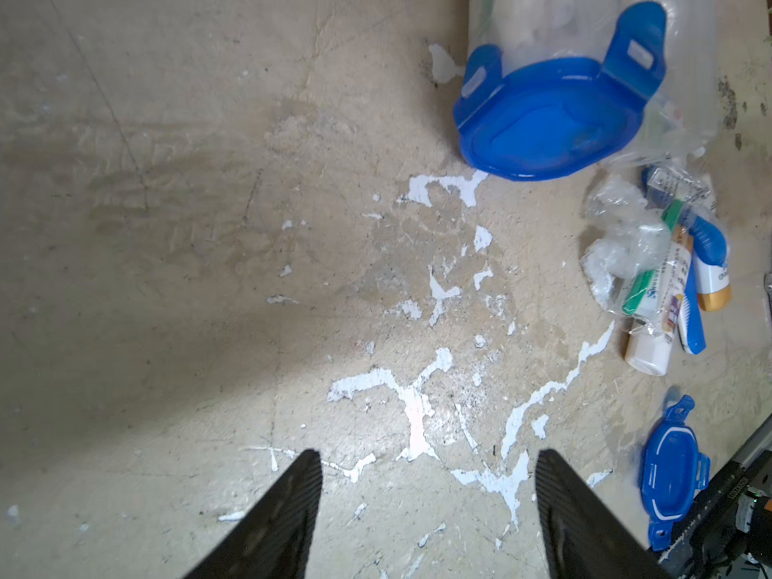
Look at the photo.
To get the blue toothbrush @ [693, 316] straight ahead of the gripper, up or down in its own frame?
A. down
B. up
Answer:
A
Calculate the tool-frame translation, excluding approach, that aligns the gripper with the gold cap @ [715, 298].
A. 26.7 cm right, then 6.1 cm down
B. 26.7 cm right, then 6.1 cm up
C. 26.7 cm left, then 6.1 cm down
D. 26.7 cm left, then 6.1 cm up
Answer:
A
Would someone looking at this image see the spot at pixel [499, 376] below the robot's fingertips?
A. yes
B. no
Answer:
B
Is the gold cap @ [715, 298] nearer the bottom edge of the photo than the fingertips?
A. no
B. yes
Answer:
A
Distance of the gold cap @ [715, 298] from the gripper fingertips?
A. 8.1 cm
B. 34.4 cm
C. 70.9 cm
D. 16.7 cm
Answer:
B
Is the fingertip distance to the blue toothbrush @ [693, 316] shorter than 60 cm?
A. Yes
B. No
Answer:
A
